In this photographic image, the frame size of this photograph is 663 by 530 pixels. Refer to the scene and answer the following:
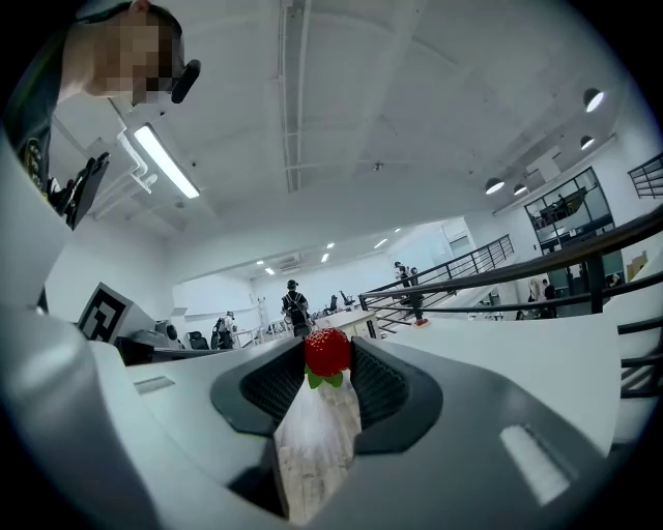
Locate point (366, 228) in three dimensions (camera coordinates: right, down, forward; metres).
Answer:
(0.754, -0.732, 3.246)

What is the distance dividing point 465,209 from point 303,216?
16.706 feet

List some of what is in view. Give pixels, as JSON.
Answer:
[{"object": "strawberry", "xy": [326, 352]}]

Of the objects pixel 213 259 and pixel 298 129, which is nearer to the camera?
pixel 298 129

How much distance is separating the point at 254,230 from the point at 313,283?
3.56 metres

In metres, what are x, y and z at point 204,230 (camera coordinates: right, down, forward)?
(-2.536, -0.647, 2.611)

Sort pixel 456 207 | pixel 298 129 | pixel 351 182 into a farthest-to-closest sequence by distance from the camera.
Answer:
1. pixel 456 207
2. pixel 351 182
3. pixel 298 129

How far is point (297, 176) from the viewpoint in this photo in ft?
9.00

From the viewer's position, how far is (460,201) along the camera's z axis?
3957mm

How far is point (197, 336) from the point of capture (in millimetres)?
2435

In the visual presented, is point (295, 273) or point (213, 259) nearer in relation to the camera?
point (213, 259)

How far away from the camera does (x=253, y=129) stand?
162.9 cm

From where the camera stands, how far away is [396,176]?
3.58 m

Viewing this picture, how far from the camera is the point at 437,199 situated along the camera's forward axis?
12.299ft

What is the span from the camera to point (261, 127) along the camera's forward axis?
164.4cm

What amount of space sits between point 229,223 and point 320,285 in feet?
13.15

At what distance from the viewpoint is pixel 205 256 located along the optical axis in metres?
2.54

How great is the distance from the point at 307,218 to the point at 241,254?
1.43 m
